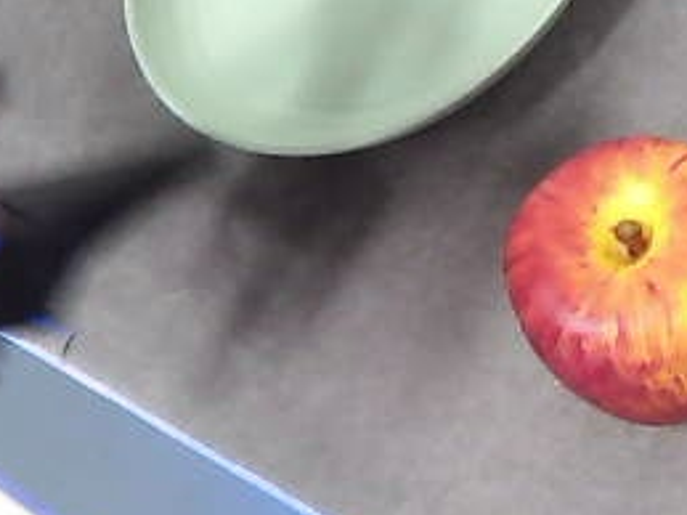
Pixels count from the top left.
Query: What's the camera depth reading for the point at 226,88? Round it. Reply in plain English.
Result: 46 cm.
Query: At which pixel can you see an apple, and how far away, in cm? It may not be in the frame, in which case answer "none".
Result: 648,282, 29 cm
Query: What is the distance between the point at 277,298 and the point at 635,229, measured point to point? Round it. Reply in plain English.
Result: Around 15 cm.
